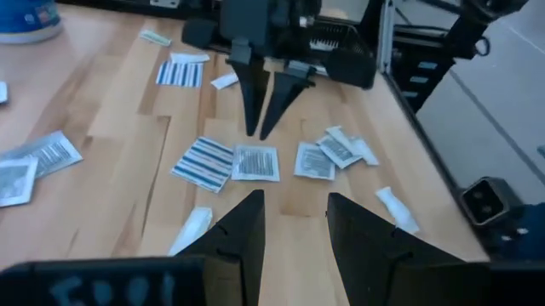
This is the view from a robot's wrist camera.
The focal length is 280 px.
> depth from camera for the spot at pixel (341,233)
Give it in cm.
9.0 centimeters from the camera.
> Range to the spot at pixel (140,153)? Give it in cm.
It's roughly 30.8 centimeters from the lens.
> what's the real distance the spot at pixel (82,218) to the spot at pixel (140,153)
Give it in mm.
Close to 88 millimeters.
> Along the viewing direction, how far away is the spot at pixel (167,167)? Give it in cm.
Looks like 30.2 centimeters.
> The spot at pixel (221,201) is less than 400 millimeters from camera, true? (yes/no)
yes
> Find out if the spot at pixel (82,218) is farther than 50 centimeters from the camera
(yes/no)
no
